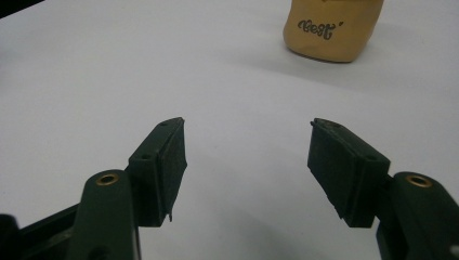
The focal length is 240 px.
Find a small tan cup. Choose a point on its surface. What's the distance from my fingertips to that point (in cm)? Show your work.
Where the fingertips would meet: pixel (247, 143), depth ≈ 11.2 cm
Small tan cup: pixel (329, 27), depth ≈ 19.9 cm
Ahead = object depth - fingertip depth = 19.9 - 11.2 = 8.7 cm
Right of the fingertips ≈ 7.7 cm
Down from the fingertips ≈ -9.3 cm
Total distance = √(ahead² + right² + down²) = √(8.7² + 7.7² + (-9.3)²) = 14.9 cm
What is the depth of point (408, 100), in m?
0.182
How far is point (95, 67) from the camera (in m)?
0.279
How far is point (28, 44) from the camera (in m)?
0.347
